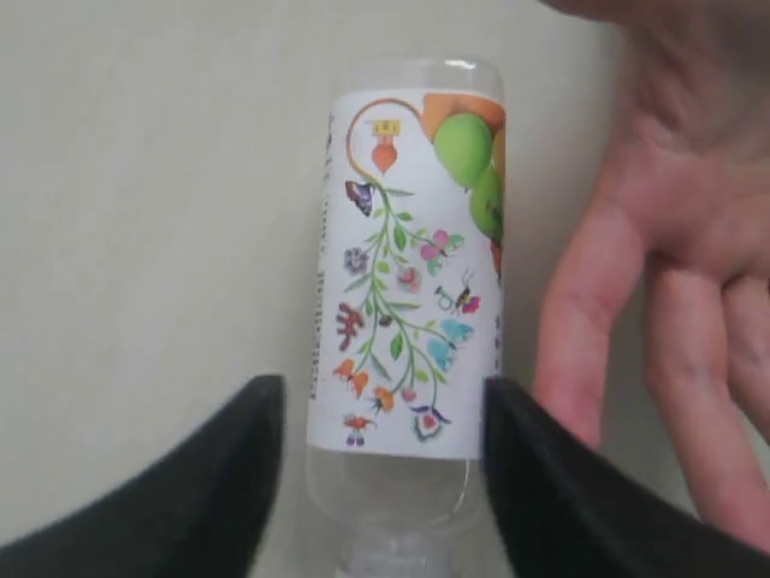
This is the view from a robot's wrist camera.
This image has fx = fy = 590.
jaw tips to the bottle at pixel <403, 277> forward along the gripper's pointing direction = 70mm
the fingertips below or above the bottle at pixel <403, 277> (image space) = below
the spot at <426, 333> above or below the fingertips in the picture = above
